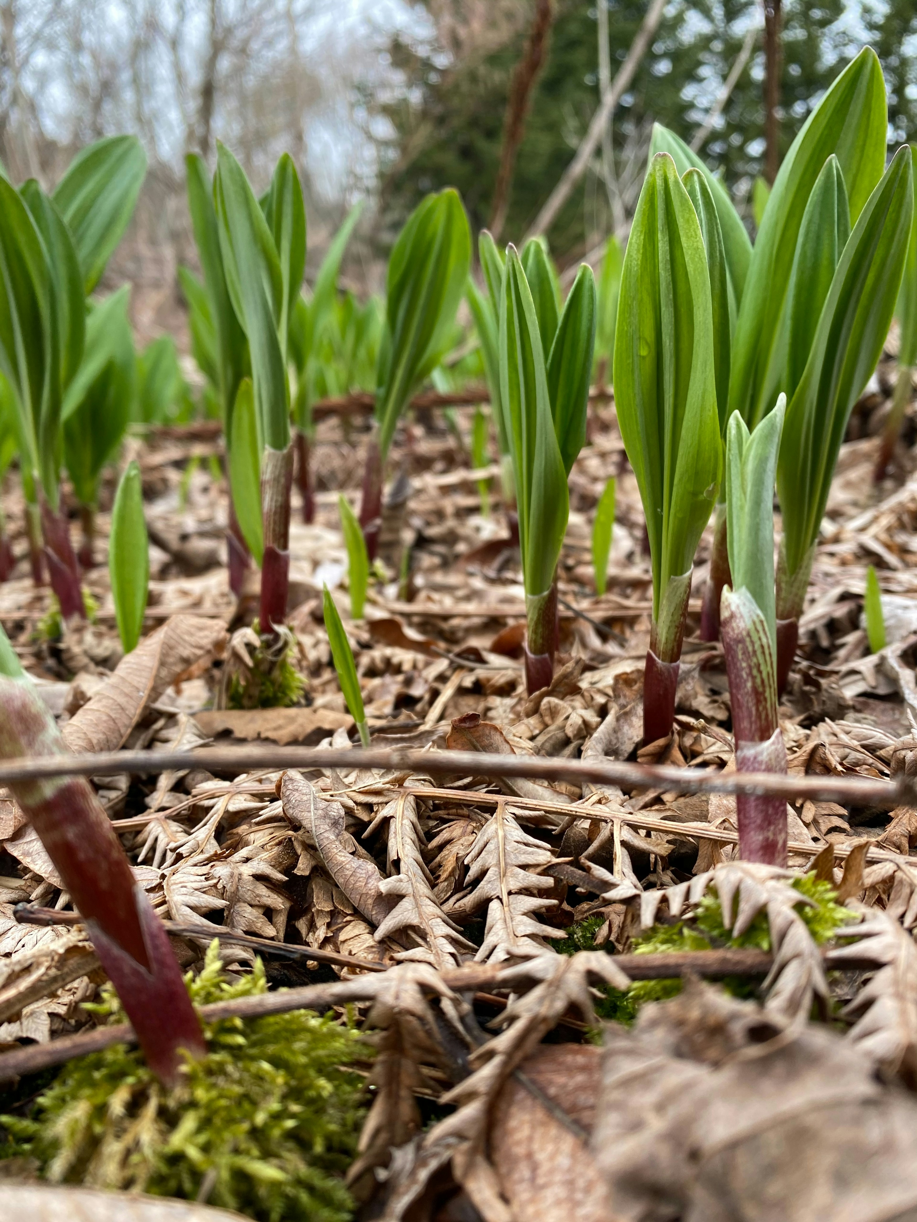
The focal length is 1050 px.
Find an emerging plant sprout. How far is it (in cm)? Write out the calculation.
Pixel: (669, 412)
Opposite edges: (664, 153), (669, 730)
Span in the image = √((669 − 664)² + (730 − 153)²) = 577 px
Real span ≈ 11.2 cm
Depth = focal length × real span ÷ span in the image = 1050 × 11.2 ÷ 577 = 20.4 cm
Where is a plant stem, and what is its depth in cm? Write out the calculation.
Pixel: (756, 726)
Opposite edges: (741, 589), (768, 863)
Span in the image = √((768 − 741)² + (863 − 589)²) = 275 px
Real span ≈ 4.4 cm
Depth = focal length × real span ÷ span in the image = 1050 × 4.4 ÷ 275 = 16.8 cm
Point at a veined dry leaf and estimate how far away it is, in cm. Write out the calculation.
Pixel: (399, 1058)
Opposite edges: (357, 1183), (418, 963)
Span in the image = √((418 − 357)² + (1183 − 963)²) = 228 px
Real span ≈ 3.3 cm
Depth = focal length × real span ÷ span in the image = 1050 × 3.3 ÷ 228 = 15.2 cm
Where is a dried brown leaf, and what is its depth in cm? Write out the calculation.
Pixel: (142, 682)
Opposite edges: (71, 749), (219, 620)
Span in the image = √((219 − 71)² + (749 − 620)²) = 196 px
Real span ≈ 5.1 cm
Depth = focal length × real span ÷ span in the image = 1050 × 5.1 ÷ 196 = 27.3 cm
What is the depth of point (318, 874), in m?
0.21
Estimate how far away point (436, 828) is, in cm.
21.7
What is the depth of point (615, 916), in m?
0.19
